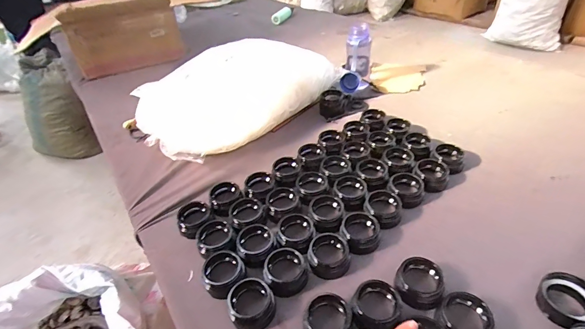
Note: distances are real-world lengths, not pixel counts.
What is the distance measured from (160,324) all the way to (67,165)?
6.256 feet

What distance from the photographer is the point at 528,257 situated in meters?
0.52

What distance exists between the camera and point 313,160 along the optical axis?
0.71m

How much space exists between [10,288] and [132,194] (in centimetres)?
40.1

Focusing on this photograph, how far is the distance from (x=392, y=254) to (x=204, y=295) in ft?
1.00

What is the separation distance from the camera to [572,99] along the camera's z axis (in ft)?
2.80

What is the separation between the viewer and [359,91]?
0.95m

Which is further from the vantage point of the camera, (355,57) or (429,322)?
(355,57)

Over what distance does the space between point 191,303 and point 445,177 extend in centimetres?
50.4

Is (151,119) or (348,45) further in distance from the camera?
(348,45)

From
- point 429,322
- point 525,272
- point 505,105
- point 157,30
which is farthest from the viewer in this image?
point 157,30

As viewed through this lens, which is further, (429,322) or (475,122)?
(475,122)

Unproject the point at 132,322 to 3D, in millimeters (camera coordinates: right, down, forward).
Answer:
(-391, 387, 785)

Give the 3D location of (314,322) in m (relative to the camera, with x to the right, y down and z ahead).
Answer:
(0.030, 0.215, 0.435)

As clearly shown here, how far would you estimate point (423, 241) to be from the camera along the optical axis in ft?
1.77

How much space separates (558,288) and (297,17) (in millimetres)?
1692

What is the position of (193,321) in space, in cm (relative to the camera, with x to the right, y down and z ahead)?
(-14.6, 23.2, 47.4)

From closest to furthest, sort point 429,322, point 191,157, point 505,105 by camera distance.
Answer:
point 429,322
point 191,157
point 505,105

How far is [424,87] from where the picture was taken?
0.96m

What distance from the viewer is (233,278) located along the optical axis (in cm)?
47.3

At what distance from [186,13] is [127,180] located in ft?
4.93

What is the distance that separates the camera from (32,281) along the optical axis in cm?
76.1

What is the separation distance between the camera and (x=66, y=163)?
7.518ft
